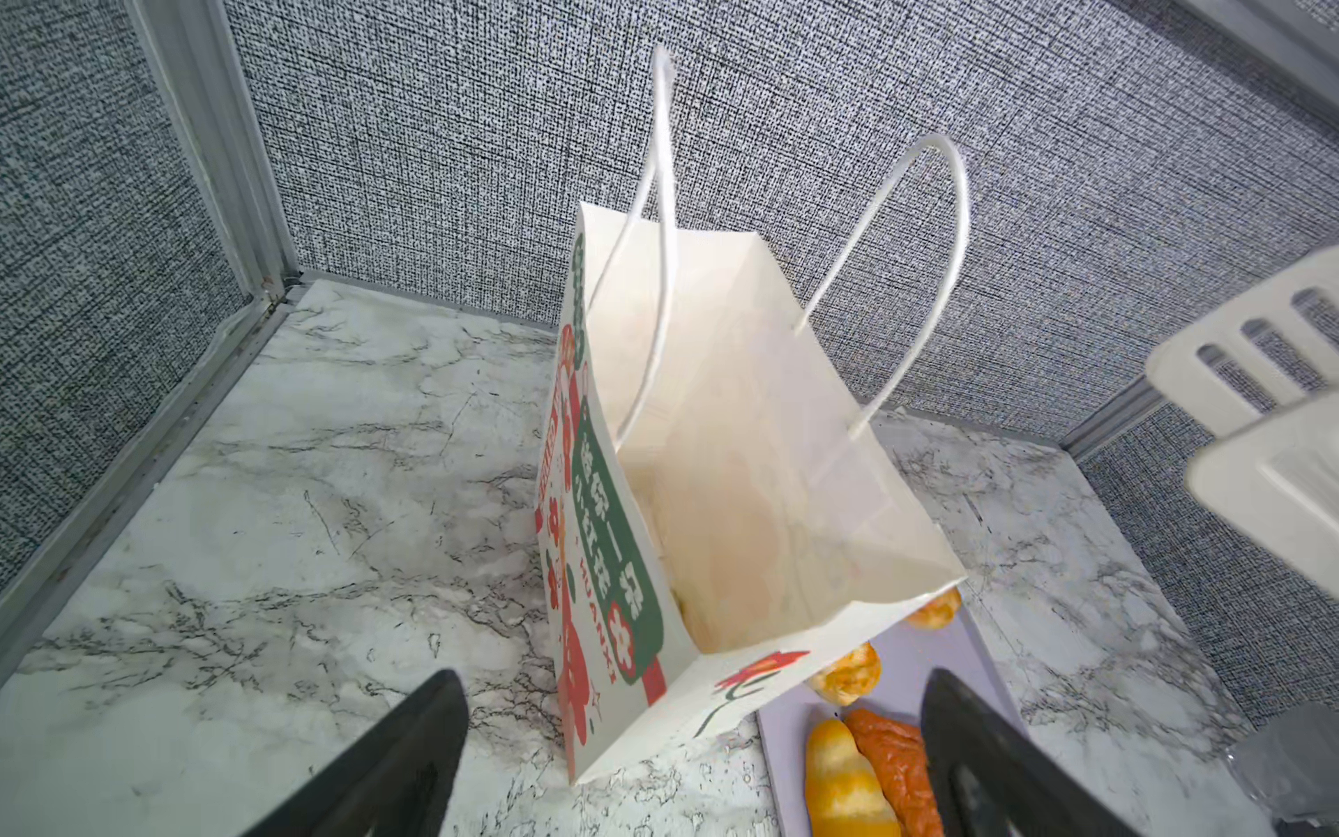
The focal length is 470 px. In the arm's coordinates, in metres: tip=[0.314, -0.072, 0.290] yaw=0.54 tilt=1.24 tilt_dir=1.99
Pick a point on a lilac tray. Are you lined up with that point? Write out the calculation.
Lilac tray: pixel (913, 652)
Where the gripper would land if it went straight down: (536, 823)
Gap right in the picture ≈ 0.327 m
Gap up in the picture ≈ 0.127 m
Picture right, in the arm's axes = (cos(yaw), sin(yaw)) = (cos(0.54), sin(0.54)) = (0.858, 0.514)
Picture up, in the arm's axes = (-sin(yaw), cos(yaw)) = (-0.514, 0.858)
Move = gap right * picture right + gap up * picture up = 0.327 * (0.858, 0.514) + 0.127 * (-0.514, 0.858) = (0.215, 0.277) m
Target = tip + move = (0.314, -0.072) + (0.215, 0.277) = (0.529, 0.205) m
Distance to move = sqrt(0.215^2 + 0.277^2) = 0.351 m
Lined up (within 0.02 m)? 0.351 >= 0.02, so no
